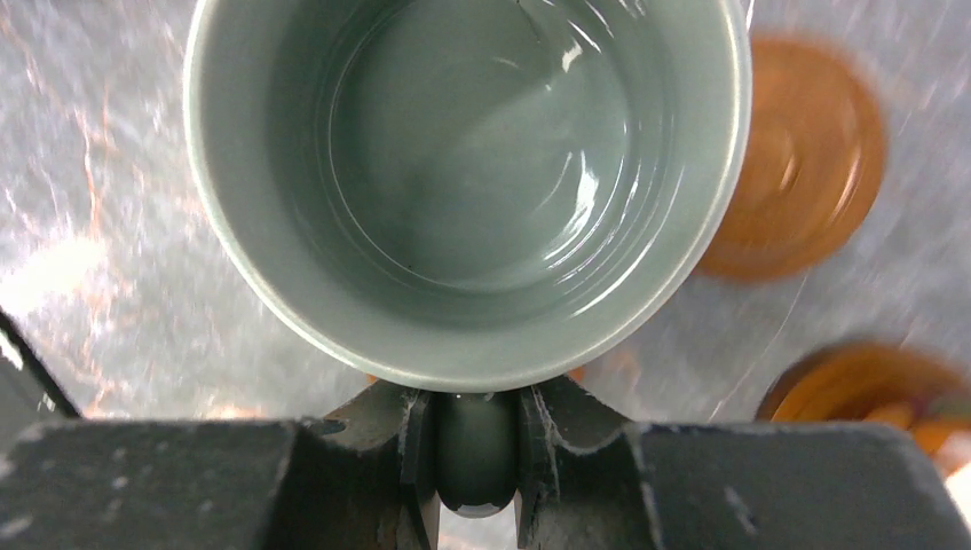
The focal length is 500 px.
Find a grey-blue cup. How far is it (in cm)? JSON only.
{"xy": [466, 155], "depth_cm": 15.4}
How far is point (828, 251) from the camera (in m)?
0.229
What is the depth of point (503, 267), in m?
0.150
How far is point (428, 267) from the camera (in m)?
0.146
